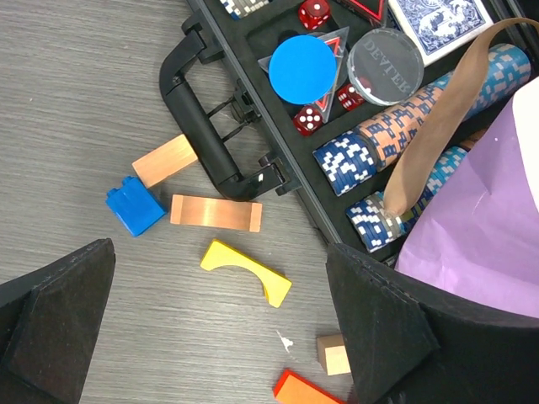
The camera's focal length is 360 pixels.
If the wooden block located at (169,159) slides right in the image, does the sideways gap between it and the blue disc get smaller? yes
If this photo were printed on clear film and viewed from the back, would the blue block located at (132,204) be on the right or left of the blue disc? right
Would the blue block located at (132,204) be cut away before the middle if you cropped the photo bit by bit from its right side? no
